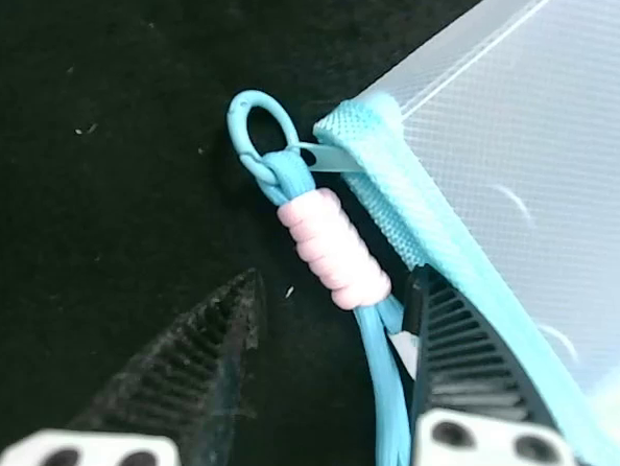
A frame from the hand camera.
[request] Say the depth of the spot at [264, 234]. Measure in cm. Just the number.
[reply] 12.8
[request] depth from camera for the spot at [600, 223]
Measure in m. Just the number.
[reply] 0.146
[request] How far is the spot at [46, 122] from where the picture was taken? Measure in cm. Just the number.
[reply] 11.7
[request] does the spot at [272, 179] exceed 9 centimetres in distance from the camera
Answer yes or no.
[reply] yes
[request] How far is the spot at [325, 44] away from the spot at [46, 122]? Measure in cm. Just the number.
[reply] 7.3
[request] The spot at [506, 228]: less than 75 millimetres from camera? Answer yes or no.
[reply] no
